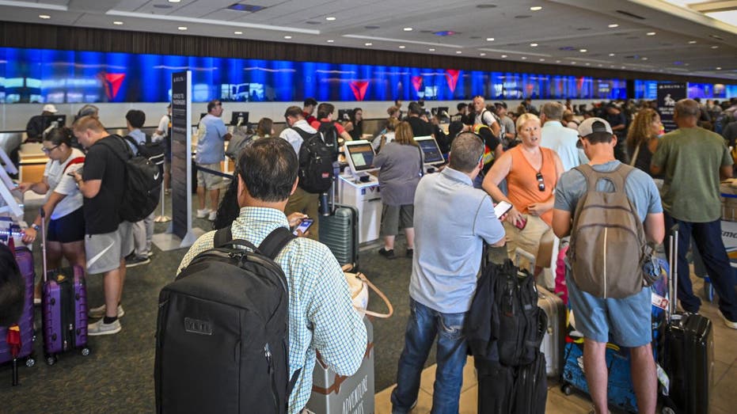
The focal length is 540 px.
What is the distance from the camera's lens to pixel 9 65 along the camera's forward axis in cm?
946

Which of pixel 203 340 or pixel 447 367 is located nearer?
pixel 203 340

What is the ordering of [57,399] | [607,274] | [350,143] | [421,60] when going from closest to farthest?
1. [607,274]
2. [57,399]
3. [350,143]
4. [421,60]

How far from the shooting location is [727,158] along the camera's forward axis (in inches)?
142

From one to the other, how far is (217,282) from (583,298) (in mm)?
1802

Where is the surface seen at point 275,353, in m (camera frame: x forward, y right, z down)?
(1.27, -0.22, 0.35)

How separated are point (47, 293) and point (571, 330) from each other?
120 inches

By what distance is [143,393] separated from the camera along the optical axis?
305cm

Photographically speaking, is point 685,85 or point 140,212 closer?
point 140,212

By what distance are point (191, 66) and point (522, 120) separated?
9783 mm

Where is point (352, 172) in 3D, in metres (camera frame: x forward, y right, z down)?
(5.76, -0.17, -0.37)

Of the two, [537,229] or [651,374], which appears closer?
[651,374]

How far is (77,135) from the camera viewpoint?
3.69 metres

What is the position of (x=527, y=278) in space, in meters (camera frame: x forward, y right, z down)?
(2.30, 0.68, 0.30)

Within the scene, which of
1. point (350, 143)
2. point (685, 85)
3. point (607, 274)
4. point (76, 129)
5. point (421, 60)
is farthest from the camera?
point (421, 60)

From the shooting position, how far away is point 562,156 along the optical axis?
14.0ft

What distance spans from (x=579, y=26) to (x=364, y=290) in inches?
354

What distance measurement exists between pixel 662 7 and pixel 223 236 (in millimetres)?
8245

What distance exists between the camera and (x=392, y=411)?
268 cm

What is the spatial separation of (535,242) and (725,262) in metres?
1.37

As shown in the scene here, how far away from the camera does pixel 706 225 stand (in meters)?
3.62

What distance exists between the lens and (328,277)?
1429mm

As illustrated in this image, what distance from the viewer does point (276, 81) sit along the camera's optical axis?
13.1 metres
